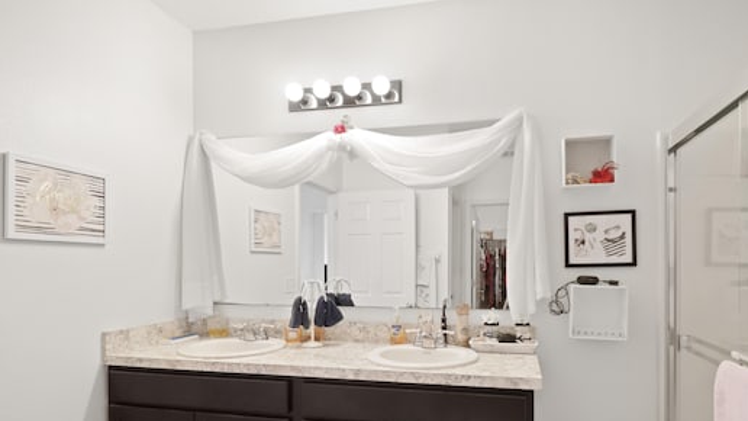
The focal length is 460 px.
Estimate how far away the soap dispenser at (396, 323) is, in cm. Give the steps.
Edges: (397, 306), (398, 344)
True span ≈ 18.1 cm
Span in the image = √((398 − 397)² + (344 − 306)²) = 38 px
Distance = focal length × true span ÷ span in the image = 460 × 18.1 ÷ 38 = 219.1 cm
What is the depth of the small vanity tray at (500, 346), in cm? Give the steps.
Edges: (469, 345), (537, 347)
True span ≈ 29.5 cm
Span in the image = √((537 − 469)² + (347 − 345)²) = 68 px
Distance = focal length × true span ÷ span in the image = 460 × 29.5 ÷ 68 = 199.6 cm
